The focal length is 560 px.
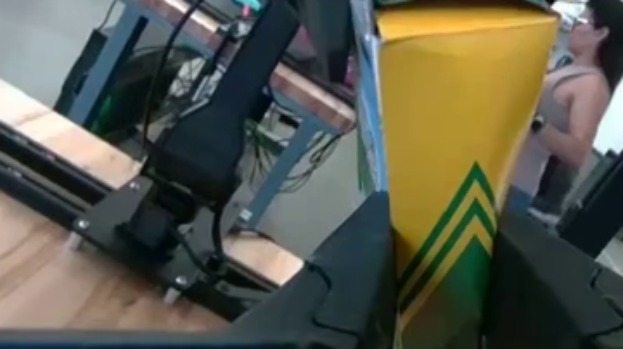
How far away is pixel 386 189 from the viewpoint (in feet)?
0.292

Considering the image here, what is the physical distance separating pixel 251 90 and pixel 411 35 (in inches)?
18.90

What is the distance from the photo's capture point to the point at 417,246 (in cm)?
8.5

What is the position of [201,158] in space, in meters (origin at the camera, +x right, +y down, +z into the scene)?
(-0.102, -0.017, 0.556)

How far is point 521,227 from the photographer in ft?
0.283

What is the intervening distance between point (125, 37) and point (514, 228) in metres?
1.739

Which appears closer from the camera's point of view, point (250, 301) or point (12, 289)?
point (12, 289)

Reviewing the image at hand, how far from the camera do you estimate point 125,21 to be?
166.7cm

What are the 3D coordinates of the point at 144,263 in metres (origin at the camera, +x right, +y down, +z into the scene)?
(-0.160, 0.086, 0.587)

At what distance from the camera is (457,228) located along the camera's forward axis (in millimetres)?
84

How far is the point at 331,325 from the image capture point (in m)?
0.061

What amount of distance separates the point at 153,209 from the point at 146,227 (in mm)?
19

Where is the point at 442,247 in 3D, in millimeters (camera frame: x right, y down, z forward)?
(20, 11, 85)

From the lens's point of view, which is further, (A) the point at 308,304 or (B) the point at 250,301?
(B) the point at 250,301

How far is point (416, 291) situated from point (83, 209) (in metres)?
0.591

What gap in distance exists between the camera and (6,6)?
125.95 inches

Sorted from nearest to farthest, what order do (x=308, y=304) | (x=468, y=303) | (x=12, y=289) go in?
(x=308, y=304) → (x=468, y=303) → (x=12, y=289)

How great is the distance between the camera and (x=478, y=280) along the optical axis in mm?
87

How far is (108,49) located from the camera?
5.595ft

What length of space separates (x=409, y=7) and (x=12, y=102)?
773 millimetres

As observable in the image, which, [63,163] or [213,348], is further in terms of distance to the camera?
[63,163]

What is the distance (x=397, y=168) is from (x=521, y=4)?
31 mm

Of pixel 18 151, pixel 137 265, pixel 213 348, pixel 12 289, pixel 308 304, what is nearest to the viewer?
pixel 213 348
